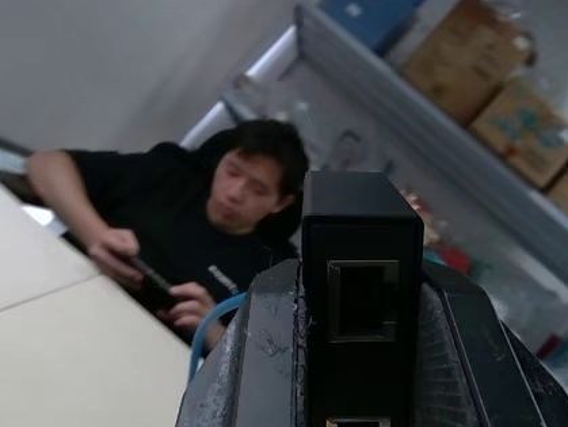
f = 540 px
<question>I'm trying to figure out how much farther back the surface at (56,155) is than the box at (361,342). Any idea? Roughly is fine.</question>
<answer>101 cm</answer>
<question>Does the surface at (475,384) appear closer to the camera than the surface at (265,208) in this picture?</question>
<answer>Yes</answer>
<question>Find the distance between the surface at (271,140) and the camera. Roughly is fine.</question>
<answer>112 cm</answer>
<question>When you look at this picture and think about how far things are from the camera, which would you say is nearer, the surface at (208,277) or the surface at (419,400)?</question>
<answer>The surface at (419,400)</answer>
